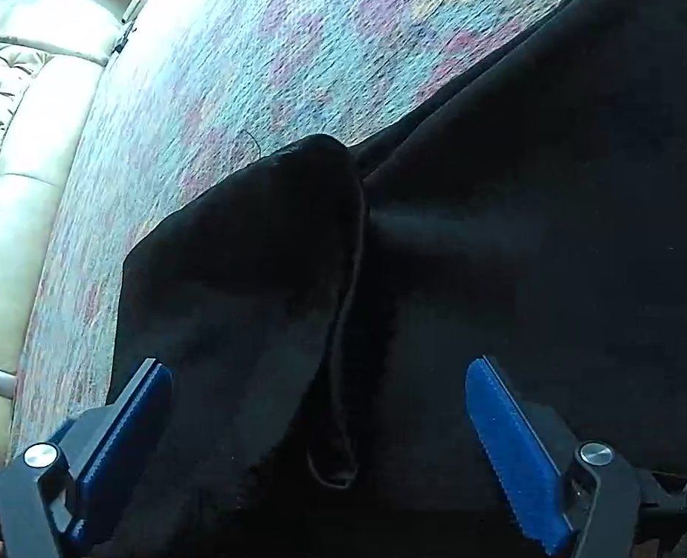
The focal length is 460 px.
From the viewpoint of this shot, is the point at x=404, y=62 under 40 cm away? Return a boolean.
true

Do you think the point at x=310, y=117 or the point at x=506, y=192 is closer to the camera? Answer in a sentence.
For the point at x=310, y=117 versus the point at x=506, y=192, closer to the camera is the point at x=506, y=192.

camera to the point at x=467, y=247 distance pls
Answer in a sentence.
Seen from the camera, the point at x=467, y=247 lies at a depth of 16.4 cm.

farther from camera: the point at x=624, y=409 or the point at x=522, y=310? Answer in a sentence.
When the point at x=624, y=409 and the point at x=522, y=310 are compared by camera distance, the farther is the point at x=522, y=310.

Is distance camera to the point at x=7, y=377 smaller than 50 cm? Return a boolean.
false

From the point at x=506, y=192, how far is the point at x=7, y=377? Answer in a sentence.
From the point at x=506, y=192 to the point at x=7, y=377 it is 127.4 cm.

How far apart, point to point, are the point at x=624, y=409 and the point at x=404, y=62? Answer in a sentence.
The distance from the point at x=624, y=409 to the point at x=404, y=62 is 21.7 cm.

